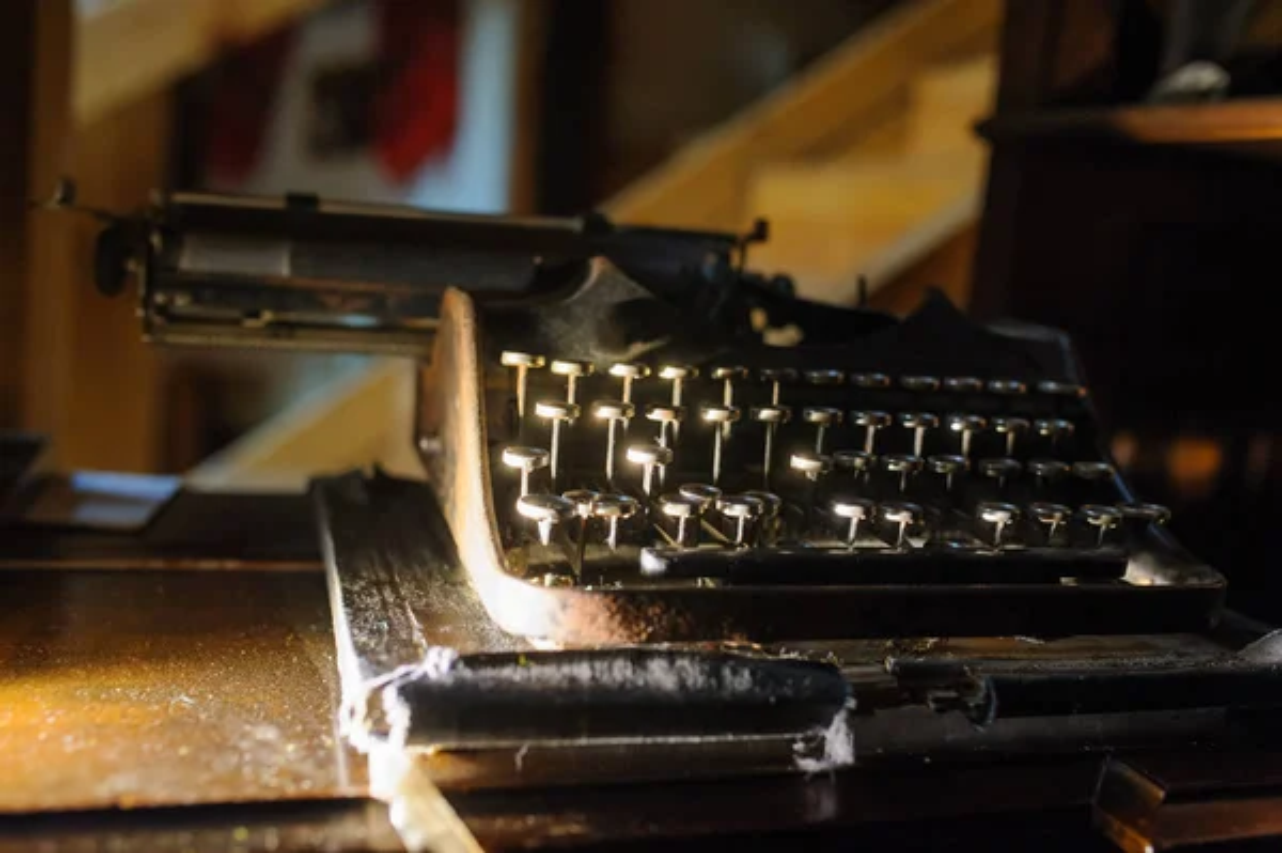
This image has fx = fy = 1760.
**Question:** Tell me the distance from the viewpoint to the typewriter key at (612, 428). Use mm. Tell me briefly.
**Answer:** That's 604 mm.

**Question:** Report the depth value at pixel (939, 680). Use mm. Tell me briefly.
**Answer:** Maybe 531 mm.

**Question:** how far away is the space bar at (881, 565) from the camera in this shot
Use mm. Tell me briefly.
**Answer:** 580 mm.

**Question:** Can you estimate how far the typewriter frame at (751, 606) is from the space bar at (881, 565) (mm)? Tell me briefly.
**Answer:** ~53 mm

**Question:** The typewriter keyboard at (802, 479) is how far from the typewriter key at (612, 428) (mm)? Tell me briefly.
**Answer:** roughly 89 mm

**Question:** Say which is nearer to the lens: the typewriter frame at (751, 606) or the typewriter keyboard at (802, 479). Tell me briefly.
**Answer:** Should be the typewriter frame.

